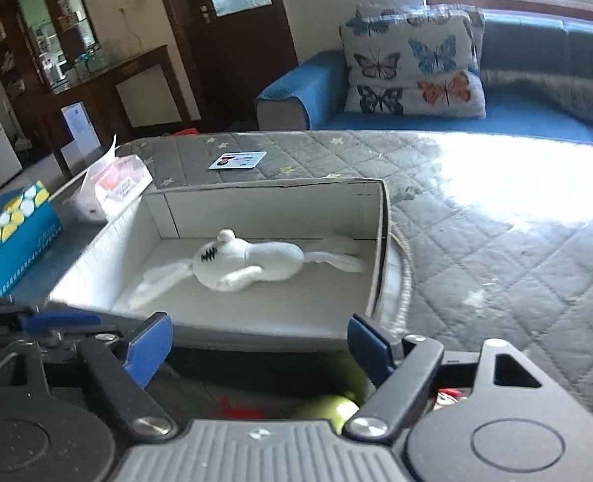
viewer distance to the spot at pixel (412,346) - 0.1 m
the spot at pixel (514,260) distance from viewpoint - 0.3 m
the spot at pixel (432,46) vs the spot at pixel (92,22) nearer camera - the spot at pixel (432,46)
the spot at pixel (378,3) distance from lens - 1.6 m
